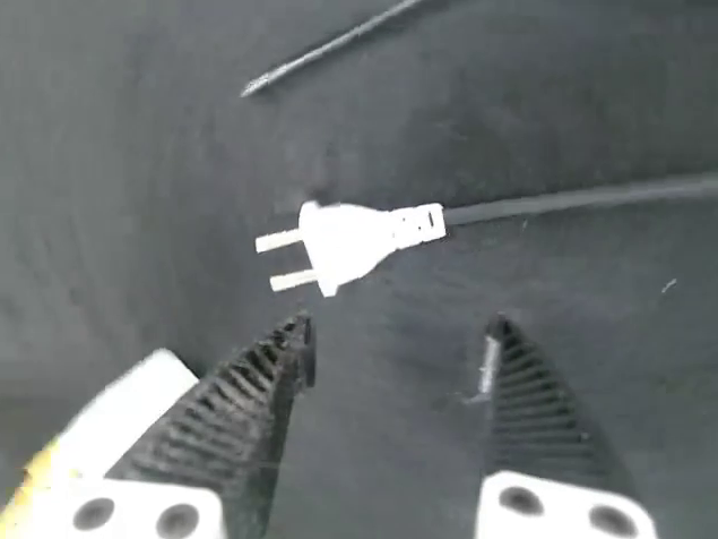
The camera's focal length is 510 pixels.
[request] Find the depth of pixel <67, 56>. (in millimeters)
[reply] 139 millimeters
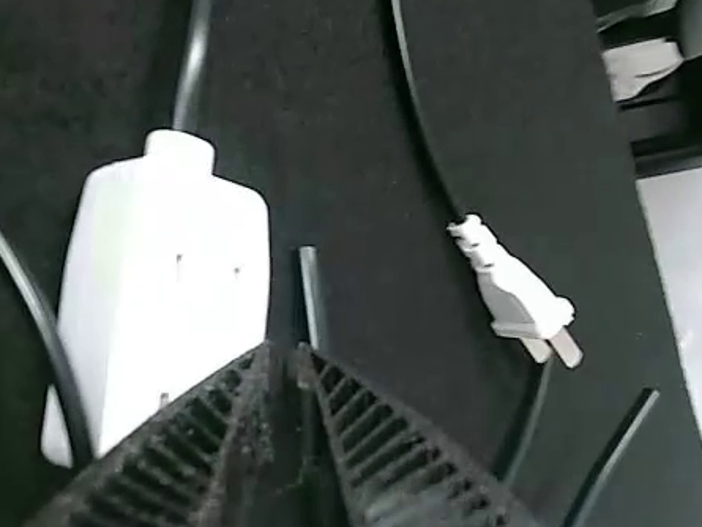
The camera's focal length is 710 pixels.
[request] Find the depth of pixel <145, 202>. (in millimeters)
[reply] 113 millimeters
